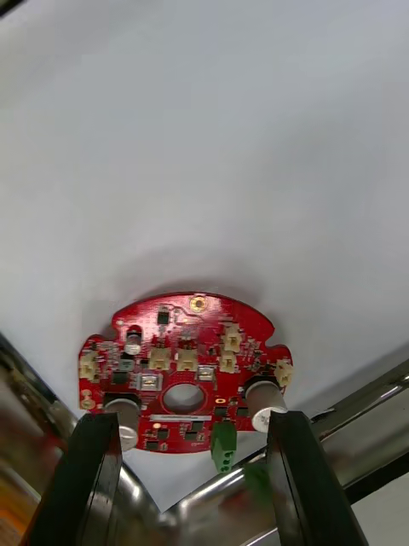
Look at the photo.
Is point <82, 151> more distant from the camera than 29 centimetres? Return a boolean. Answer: False
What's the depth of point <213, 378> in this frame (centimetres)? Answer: Looks like 14.4 centimetres.
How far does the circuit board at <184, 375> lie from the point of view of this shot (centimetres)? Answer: I'd estimate 14.2 centimetres.
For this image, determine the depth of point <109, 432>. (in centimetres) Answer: Approximately 9.5 centimetres.
